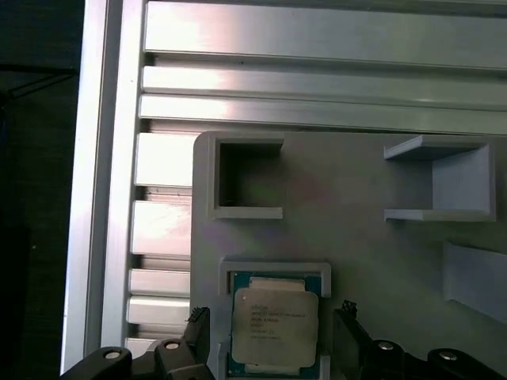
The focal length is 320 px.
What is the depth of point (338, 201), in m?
0.175
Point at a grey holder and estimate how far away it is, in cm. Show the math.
Location: (462, 164)
Endpoints: (440, 136), (440, 220)
Size in the image = 220 - 136 = 84 px
Physical size: about 3.7 cm
Depth = focal length * physical size / size in the image = 320 * 3.7 / 84 = 14.1 cm
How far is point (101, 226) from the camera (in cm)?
18.5
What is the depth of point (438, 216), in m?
0.136
